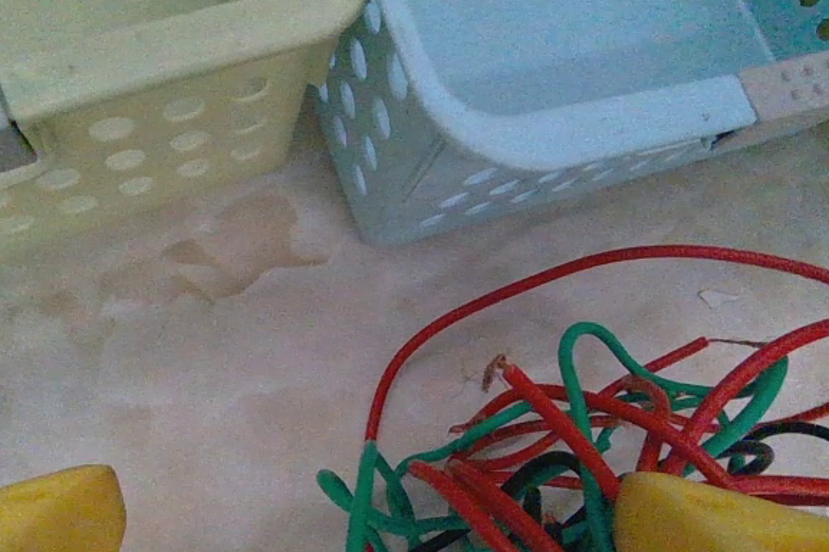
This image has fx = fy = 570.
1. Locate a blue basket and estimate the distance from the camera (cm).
column 532, row 130, 9.3 cm
